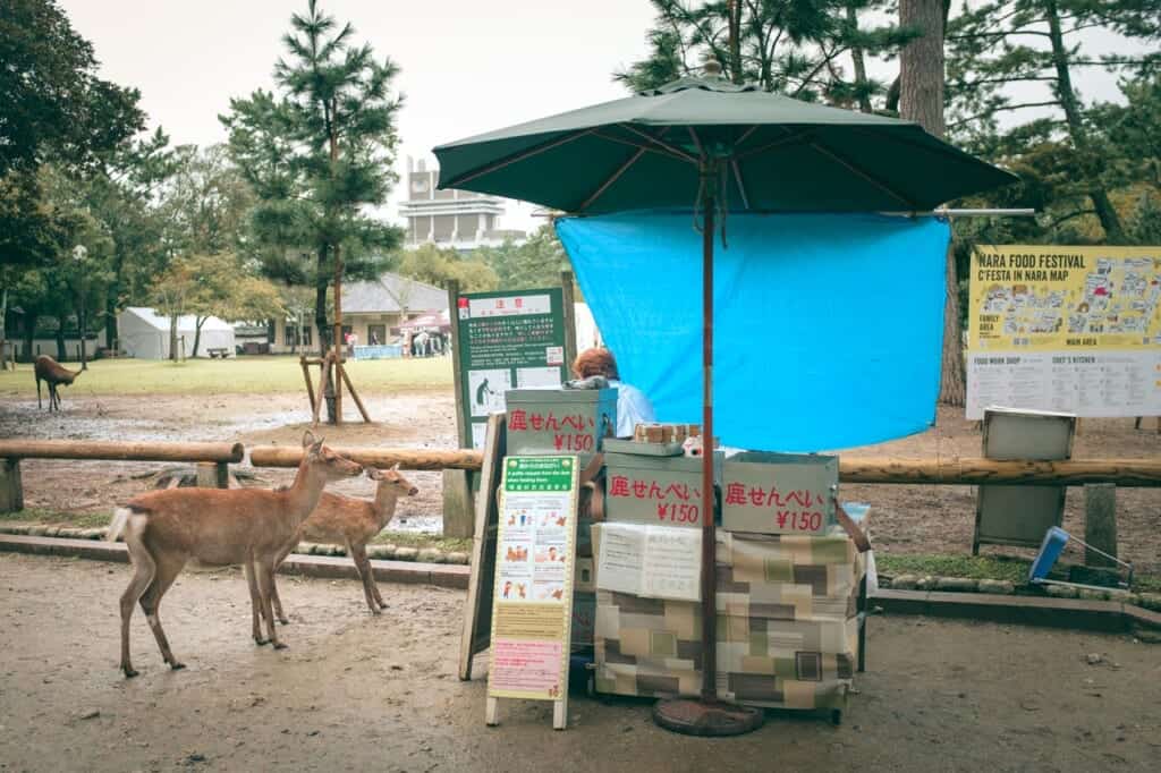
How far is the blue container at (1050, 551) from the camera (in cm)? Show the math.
Opposite edges: (1062, 528), (1034, 583)
Physical size: about 39.4 cm
Size in pixels = sqrt((1062 - 1034)^2 + (583 - 528)^2) = 62 px
Focal length: about 980 px
Depth = focal length * physical size / size in pixels = 980 * 39.4 / 62 = 622.8 cm
